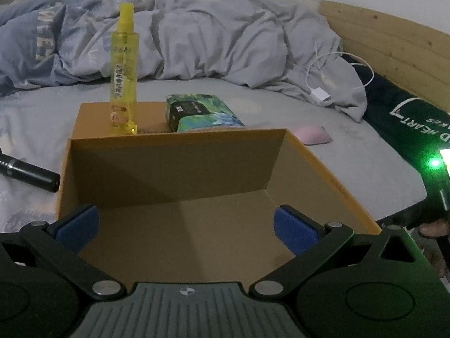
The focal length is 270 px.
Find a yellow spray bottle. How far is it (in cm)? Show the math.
Pixel: (125, 40)
Opposite edges: (110, 68), (136, 69)
Span in pixels = √((136 − 110)² + (69 − 68)²) = 26 px
Real span ≈ 3.7 cm
Depth = focal length × real span / span in pixels = 270 × 3.7 / 26 = 38.4 cm
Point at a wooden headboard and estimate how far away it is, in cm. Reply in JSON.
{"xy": [418, 70], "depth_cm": 77.1}
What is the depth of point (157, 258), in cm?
30.0
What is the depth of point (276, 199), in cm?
39.8
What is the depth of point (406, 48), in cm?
81.5
